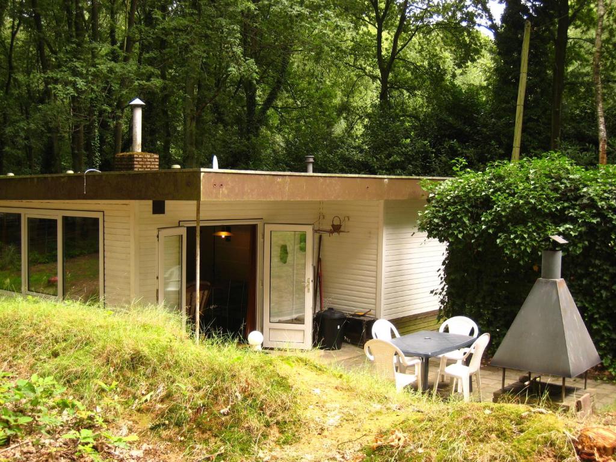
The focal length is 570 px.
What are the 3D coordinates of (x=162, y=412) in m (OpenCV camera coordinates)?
(-1.10, 1.37, 4.30)

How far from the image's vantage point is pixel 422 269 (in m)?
9.70

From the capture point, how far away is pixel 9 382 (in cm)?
432

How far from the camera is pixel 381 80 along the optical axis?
60.2 ft

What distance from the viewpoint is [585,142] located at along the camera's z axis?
47.0 ft

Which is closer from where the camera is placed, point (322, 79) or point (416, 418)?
point (416, 418)

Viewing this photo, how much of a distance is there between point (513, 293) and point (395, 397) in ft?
12.6

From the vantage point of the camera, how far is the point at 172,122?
57.5 ft

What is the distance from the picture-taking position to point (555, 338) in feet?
17.0

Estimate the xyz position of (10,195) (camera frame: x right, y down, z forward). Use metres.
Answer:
(-4.35, -0.52, 8.31)

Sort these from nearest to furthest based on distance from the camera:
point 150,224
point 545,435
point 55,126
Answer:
point 545,435 < point 150,224 < point 55,126

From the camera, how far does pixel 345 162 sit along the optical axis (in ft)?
52.7

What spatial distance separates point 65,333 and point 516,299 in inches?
227

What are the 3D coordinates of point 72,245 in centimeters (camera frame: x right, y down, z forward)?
(-340, 21, 820)

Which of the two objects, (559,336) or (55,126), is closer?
(559,336)

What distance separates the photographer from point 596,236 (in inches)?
275

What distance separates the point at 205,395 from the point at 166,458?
615 millimetres

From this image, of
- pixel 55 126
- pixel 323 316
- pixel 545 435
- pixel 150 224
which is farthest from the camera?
pixel 55 126

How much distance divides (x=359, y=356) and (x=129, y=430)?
4676 mm

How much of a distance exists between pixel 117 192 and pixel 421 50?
1462cm

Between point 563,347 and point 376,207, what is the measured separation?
426 centimetres

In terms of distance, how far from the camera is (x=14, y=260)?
9.55m

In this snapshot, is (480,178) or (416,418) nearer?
(416,418)
